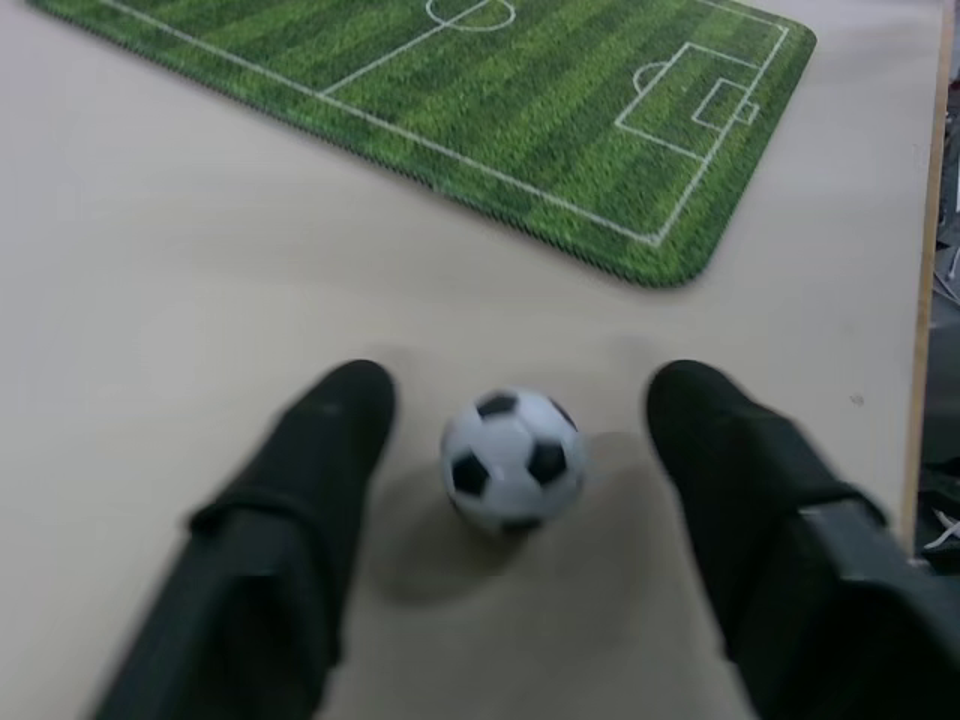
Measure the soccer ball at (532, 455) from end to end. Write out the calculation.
Real size ≈ 2.4 cm
Opposite edges: (443, 470), (583, 448)
Apparent size = √((583 - 443)² + (470 - 448)²) = 142 px
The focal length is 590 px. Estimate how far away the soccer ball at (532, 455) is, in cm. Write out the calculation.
Distance = focal length × real size / apparent size = 590 × 2.4 / 142 = 10.0 cm
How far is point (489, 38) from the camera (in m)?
0.211
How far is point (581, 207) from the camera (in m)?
0.152
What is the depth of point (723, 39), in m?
0.227
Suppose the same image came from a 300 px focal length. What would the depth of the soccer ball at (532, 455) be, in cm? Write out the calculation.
Distance = focal length × real size / apparent size = 300 × 2.4 / 142 = 5.1 cm
